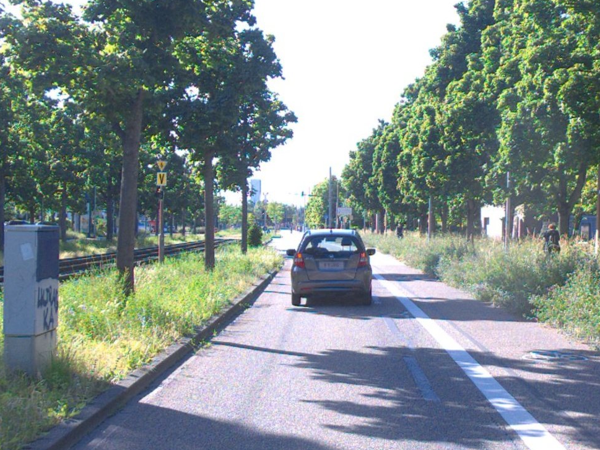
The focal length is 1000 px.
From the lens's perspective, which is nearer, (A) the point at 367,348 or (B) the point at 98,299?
(A) the point at 367,348

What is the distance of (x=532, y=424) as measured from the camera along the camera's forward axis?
7.93 m

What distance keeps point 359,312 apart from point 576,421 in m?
11.0

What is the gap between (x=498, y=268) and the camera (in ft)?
77.1

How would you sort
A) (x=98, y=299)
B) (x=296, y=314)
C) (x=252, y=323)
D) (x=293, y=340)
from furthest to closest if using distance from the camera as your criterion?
(x=296, y=314), (x=252, y=323), (x=98, y=299), (x=293, y=340)

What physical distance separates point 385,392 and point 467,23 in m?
42.9

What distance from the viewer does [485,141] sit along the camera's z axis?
38.5 metres

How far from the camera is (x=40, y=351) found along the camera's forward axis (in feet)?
31.3

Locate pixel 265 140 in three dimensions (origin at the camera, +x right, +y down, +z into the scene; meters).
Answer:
(-1.32, -3.18, 39.60)

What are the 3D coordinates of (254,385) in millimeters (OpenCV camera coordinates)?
(-452, 1536, 10106)

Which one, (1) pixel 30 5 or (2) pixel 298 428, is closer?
(2) pixel 298 428

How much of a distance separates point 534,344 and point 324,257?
681cm

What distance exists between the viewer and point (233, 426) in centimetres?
796

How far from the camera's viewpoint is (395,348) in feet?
43.5

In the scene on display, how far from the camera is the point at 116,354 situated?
1107cm

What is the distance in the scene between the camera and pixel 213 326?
1518 centimetres

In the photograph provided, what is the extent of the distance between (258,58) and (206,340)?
40.8ft

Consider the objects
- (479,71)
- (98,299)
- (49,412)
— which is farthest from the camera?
(479,71)

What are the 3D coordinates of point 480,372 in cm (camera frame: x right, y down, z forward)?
(199, 155, 1092)

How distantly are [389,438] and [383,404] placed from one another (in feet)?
5.05

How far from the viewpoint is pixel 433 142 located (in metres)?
50.3

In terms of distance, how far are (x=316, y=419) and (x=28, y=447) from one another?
8.10 feet

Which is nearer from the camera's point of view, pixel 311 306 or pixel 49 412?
pixel 49 412
